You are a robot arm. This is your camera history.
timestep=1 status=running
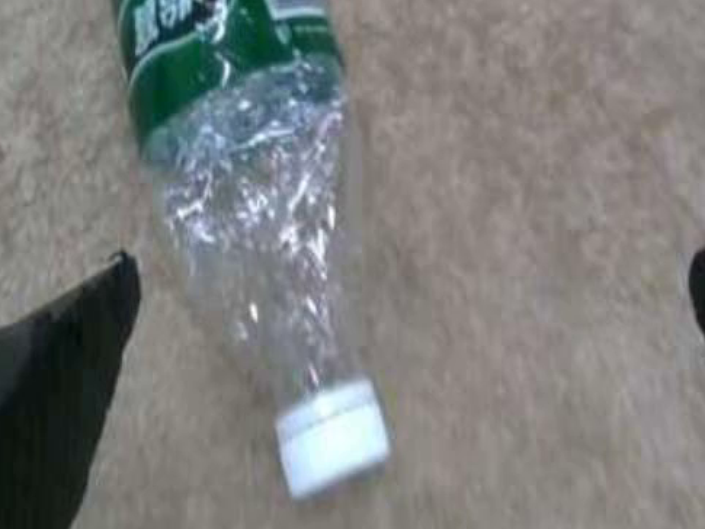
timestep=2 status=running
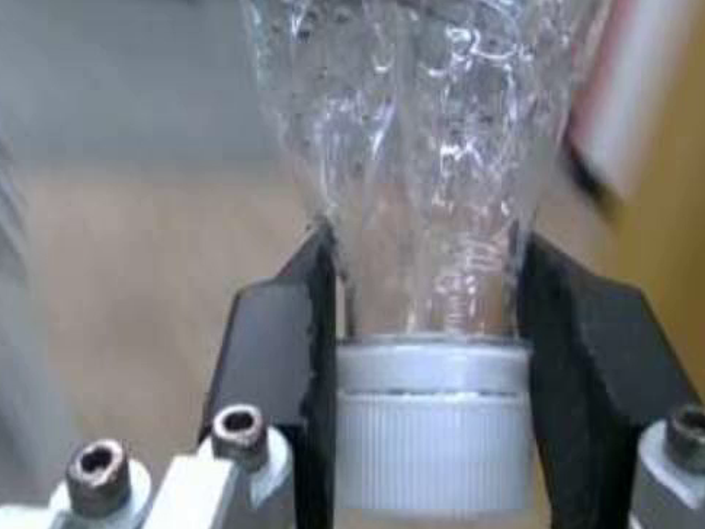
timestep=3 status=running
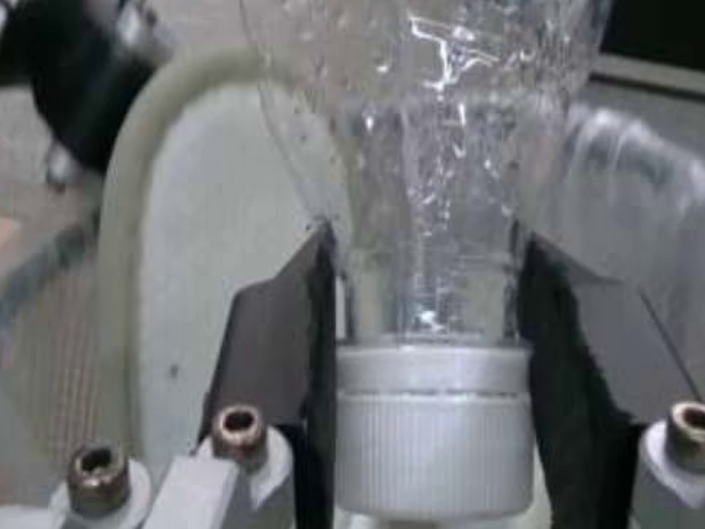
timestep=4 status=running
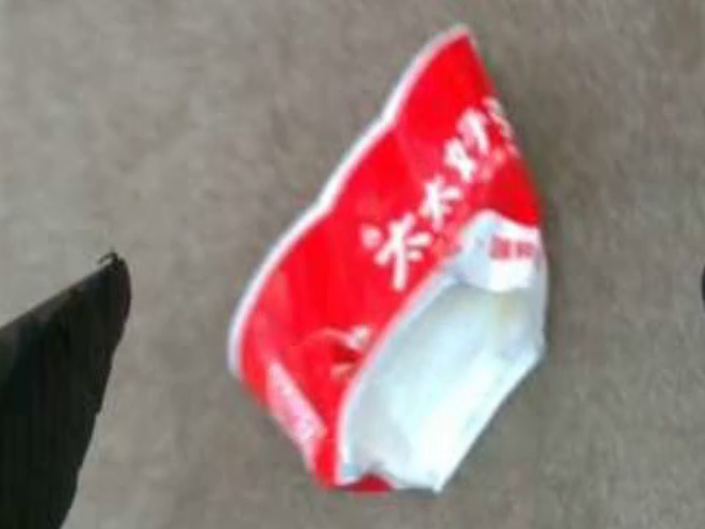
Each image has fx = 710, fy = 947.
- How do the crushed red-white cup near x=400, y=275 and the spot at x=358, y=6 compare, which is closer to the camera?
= crushed red-white cup near x=400, y=275
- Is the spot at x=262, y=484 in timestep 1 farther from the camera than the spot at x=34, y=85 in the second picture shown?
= no
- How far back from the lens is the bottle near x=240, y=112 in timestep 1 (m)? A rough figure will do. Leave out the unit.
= 0.20
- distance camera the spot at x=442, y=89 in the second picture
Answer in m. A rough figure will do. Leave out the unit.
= 0.12
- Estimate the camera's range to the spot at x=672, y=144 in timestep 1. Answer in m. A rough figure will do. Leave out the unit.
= 0.28
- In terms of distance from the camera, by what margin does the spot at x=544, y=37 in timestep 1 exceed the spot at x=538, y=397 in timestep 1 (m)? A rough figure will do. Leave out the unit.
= 0.05
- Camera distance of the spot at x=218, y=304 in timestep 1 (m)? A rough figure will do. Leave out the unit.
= 0.21
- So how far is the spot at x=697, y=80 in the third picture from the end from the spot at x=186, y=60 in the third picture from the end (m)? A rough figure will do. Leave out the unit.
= 1.02
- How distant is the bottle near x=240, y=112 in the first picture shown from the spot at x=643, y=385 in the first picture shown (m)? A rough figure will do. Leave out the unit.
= 0.15
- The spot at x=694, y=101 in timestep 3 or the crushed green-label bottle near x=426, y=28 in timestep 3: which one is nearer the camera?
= crushed green-label bottle near x=426, y=28 in timestep 3
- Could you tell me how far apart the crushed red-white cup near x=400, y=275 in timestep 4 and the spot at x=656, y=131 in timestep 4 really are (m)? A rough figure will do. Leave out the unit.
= 0.12
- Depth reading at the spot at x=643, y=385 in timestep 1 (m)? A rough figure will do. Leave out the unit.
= 0.24
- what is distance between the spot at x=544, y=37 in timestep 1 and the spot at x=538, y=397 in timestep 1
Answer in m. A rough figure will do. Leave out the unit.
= 0.11
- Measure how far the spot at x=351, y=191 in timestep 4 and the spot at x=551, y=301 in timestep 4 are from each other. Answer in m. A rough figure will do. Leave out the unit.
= 0.09
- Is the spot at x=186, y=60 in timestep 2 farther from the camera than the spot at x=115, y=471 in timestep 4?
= yes
